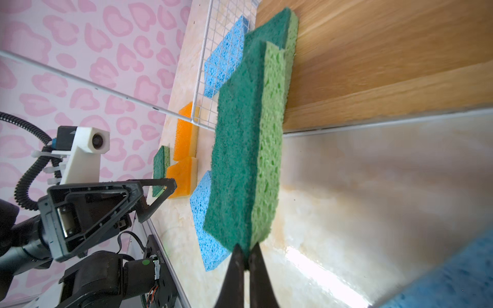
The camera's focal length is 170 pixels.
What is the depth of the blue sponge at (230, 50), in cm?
29.0
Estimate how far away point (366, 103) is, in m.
0.131
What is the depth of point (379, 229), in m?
0.124
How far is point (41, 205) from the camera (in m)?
0.171
